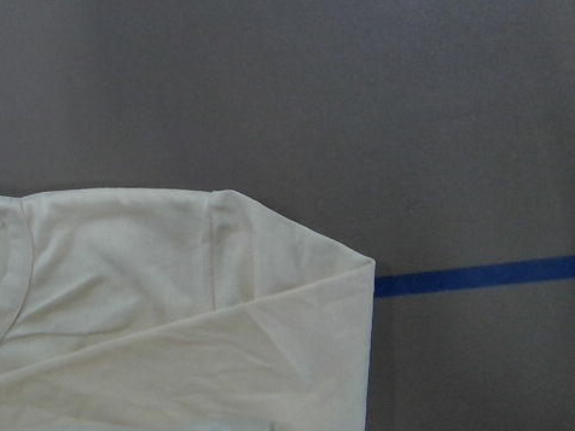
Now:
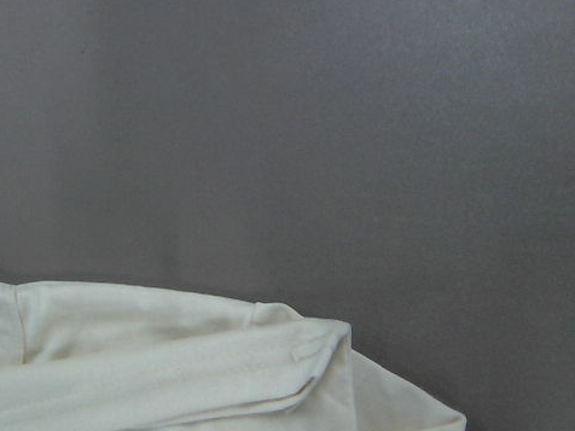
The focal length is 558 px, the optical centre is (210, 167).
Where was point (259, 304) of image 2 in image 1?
[214, 192]
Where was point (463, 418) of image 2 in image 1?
[373, 261]
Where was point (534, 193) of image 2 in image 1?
[423, 83]
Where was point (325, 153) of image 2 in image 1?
[260, 66]
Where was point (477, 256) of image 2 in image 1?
[382, 137]
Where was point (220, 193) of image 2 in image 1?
[179, 107]
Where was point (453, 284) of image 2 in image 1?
[364, 161]
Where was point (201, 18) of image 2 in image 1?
out of view
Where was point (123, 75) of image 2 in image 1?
[91, 15]
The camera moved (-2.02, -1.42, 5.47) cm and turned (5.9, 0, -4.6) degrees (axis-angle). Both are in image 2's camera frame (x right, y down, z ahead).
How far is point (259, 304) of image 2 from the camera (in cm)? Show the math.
Match in image 1: (214, 192)
Lens distortion: small
Corrected for the turn = (214, 192) rotated by (-5.9, 0, 4.6) degrees = (210, 250)
Shift in y = 250 − 304 = -54 px
Pixels from centre = 250 − 167 = 83 px
Depth = (focal length × move down − pixels from centre × move ahead) / shift = (558 × (-1.42) − 83 × 5.47) / (-54) = (-792.36 − 454.01) / (-54) = -1246.37 / (-54) = 23.1 cm
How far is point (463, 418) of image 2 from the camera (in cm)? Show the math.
Match in image 1: (373, 261)
Lens distortion: small
Corrected for the turn = (373, 261) rotated by (-5.9, 0, 4.6) degrees = (366, 335)
Shift in x = 366 − 463 = -97 px
Pixels from centre = 366 − 210 = 156 px
Depth = (focal length × move right − pixels from centre × move ahead) / shift = (558 × (-2.02) − 156 × 5.47) / (-97) = (-1127.16 − 853.32) / (-97) = -1980.48 / (-97) = 20.4 cm
